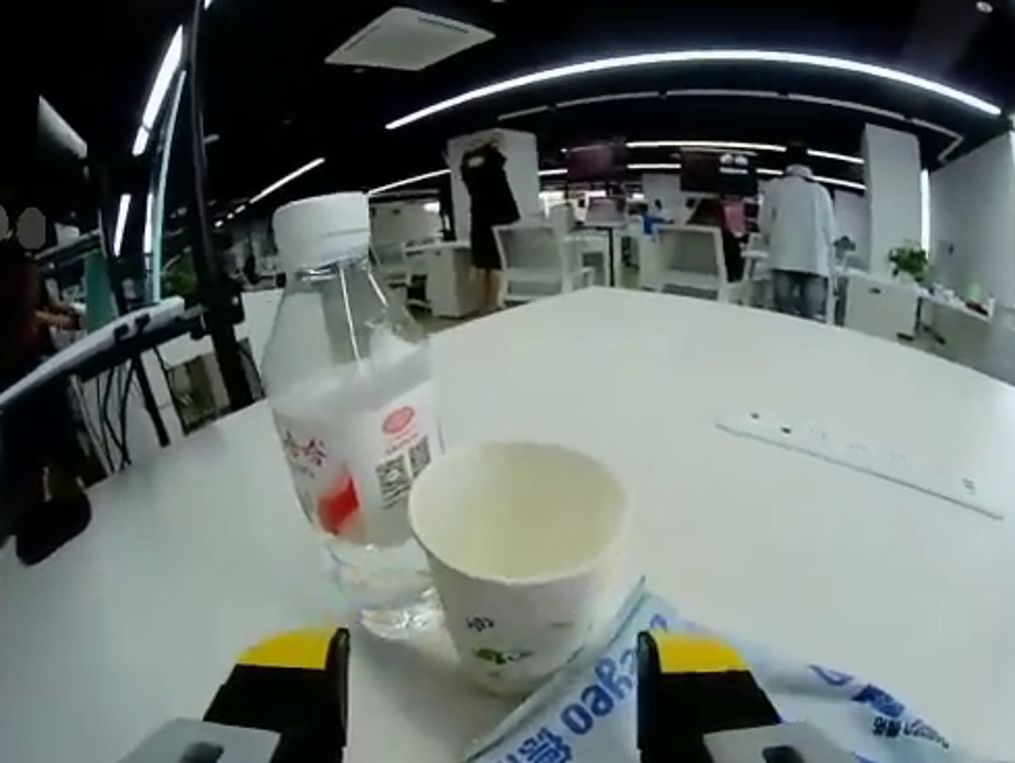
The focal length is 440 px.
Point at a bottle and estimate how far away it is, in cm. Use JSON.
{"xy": [346, 363], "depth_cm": 12.7}
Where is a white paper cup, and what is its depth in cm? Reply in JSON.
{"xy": [547, 581], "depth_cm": 10.6}
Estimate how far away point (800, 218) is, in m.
1.707
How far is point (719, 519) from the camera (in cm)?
22.9
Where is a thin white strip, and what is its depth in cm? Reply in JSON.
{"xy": [317, 160], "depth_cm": 444.0}
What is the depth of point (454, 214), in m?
5.035
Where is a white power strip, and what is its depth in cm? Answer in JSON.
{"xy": [810, 440], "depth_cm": 29.1}
